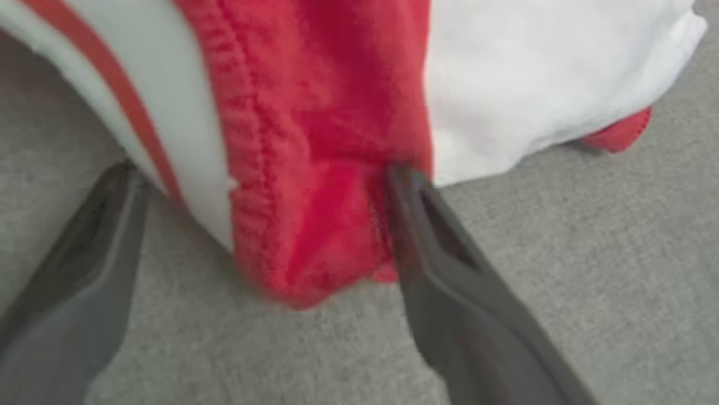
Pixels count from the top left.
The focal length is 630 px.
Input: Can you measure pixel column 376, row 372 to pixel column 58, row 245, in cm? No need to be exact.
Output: 7 cm
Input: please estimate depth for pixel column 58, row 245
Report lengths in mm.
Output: 81 mm
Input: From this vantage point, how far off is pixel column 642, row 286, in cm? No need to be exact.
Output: 18 cm
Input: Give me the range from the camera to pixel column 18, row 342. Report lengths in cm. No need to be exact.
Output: 7 cm
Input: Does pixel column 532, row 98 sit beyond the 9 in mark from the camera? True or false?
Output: false
